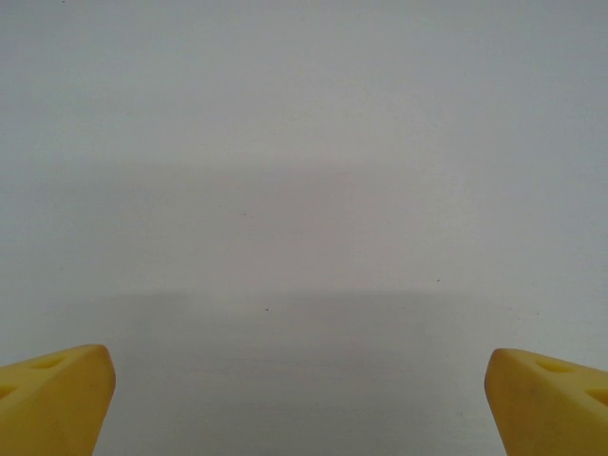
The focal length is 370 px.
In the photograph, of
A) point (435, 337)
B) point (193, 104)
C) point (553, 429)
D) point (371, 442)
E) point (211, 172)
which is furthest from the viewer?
point (193, 104)

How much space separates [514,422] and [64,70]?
12.40 inches

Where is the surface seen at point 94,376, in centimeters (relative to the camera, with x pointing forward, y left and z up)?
(8.6, 4.8, -3.4)

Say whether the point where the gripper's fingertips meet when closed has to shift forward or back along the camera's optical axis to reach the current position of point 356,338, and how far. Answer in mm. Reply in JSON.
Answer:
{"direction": "forward", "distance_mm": 58}

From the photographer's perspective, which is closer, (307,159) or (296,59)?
(307,159)

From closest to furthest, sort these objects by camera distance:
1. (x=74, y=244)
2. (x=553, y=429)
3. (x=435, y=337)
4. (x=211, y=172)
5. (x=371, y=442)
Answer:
(x=553, y=429) → (x=371, y=442) → (x=435, y=337) → (x=74, y=244) → (x=211, y=172)

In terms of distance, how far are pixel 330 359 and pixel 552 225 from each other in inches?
5.28

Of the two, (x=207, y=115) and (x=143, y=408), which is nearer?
(x=143, y=408)

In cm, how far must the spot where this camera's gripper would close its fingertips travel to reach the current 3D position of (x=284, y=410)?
5.3

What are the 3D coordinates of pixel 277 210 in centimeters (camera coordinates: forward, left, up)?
(18.9, 1.2, 0.9)

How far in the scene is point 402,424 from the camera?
0.436 feet

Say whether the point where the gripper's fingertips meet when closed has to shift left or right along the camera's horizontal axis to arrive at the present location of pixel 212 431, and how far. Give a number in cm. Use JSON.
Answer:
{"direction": "left", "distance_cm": 3.3}

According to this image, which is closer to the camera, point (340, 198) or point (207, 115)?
point (340, 198)

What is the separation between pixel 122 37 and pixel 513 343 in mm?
325

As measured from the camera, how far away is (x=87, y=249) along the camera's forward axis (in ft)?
0.57

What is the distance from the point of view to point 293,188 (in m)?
0.20

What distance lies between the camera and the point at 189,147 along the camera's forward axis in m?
0.21

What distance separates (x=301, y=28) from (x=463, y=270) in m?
0.23

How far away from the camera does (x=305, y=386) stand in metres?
0.14

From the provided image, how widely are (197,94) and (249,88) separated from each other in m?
0.03

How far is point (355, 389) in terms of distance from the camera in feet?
0.46

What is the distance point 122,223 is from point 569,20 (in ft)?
1.27

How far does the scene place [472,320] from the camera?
156mm

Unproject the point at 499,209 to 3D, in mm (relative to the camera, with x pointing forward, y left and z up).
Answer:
(192, -103, 10)

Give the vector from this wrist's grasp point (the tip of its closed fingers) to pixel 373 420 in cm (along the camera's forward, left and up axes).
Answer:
(4.0, -2.4, -3.5)

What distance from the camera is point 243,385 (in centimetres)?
13.9

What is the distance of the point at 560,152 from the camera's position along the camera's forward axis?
8.62 inches
